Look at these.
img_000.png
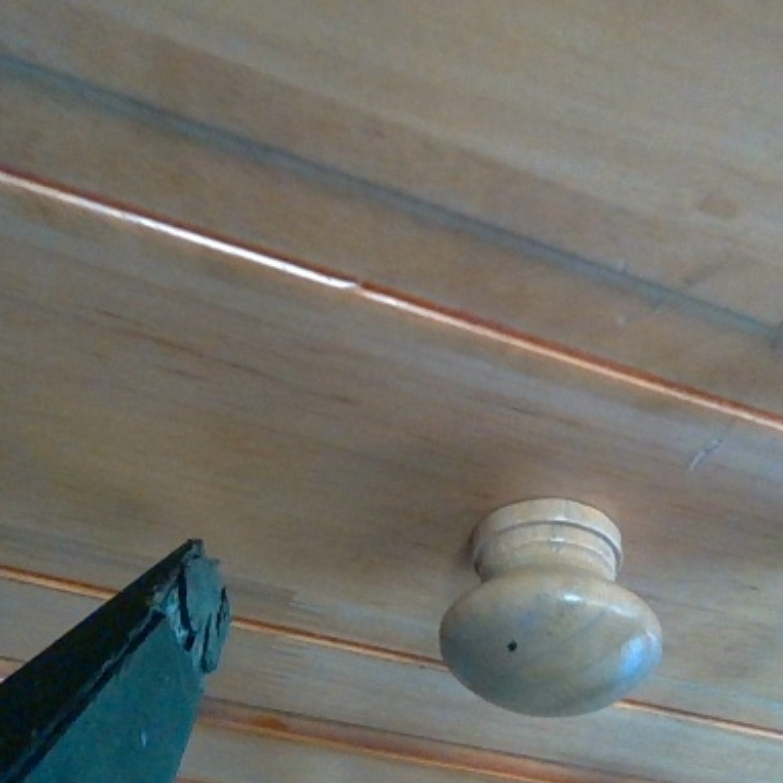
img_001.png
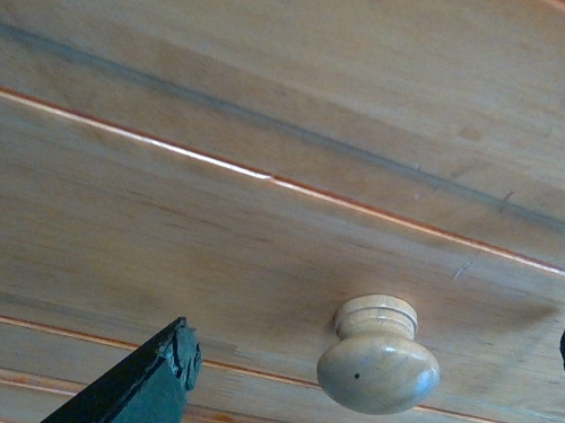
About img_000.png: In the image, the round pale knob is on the right.
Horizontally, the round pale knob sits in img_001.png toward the right.
